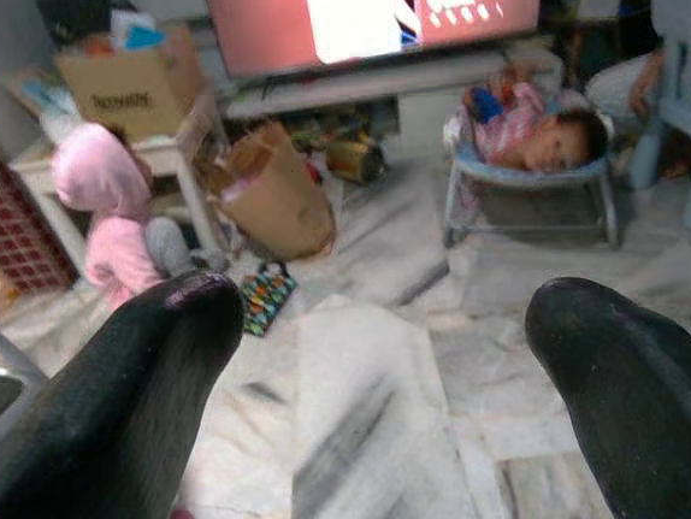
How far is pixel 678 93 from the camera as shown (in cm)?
127.4

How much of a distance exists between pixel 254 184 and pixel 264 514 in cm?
74.3

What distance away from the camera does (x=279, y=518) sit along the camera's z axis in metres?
0.85

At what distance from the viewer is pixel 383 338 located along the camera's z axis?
114.2cm

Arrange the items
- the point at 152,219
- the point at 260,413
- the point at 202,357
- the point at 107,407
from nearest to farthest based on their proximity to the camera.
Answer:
the point at 107,407 → the point at 202,357 → the point at 260,413 → the point at 152,219

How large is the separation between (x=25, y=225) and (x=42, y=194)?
0.10 metres

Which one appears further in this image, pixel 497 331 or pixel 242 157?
pixel 242 157

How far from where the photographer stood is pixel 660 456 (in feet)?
0.21

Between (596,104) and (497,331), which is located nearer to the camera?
(497,331)

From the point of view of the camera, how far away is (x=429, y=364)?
1.06m

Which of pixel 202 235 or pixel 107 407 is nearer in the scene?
pixel 107 407

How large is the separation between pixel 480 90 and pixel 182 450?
4.544 feet

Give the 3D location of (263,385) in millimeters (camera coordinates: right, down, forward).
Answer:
(-182, 279, 1081)

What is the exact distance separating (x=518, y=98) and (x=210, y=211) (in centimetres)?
88.6

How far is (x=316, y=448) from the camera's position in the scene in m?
0.94

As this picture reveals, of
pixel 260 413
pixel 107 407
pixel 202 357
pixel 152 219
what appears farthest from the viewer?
pixel 152 219

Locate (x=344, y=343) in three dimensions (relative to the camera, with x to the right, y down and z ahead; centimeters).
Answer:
(-0.3, 19.7, 114.7)

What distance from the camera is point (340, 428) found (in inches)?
38.21

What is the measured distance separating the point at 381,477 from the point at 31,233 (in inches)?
44.96

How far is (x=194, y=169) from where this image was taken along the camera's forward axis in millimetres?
1362

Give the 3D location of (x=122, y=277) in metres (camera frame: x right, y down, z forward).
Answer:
(-0.524, 0.043, 1.158)

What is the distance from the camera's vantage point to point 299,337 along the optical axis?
1182 millimetres

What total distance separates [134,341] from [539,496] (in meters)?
0.92
